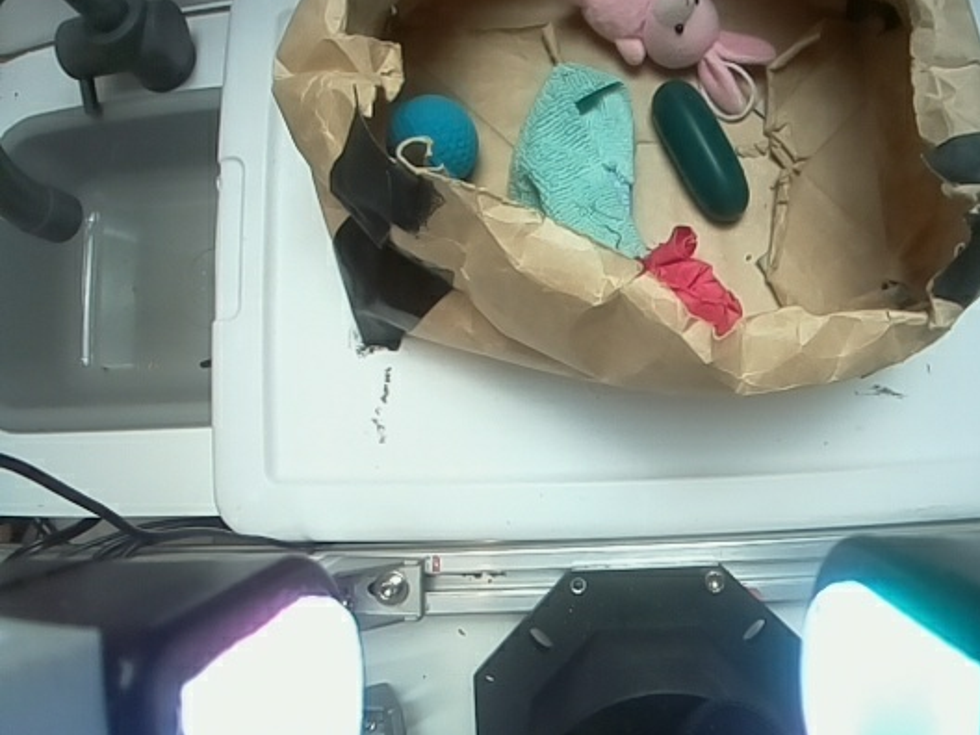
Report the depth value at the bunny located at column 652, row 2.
approx. 27.3 cm
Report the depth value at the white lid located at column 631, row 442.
approx. 28.9 cm
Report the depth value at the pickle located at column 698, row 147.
approx. 28.3 cm
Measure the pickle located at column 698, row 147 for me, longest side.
approx. 7.3 cm
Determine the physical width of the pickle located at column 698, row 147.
approx. 2.7 cm
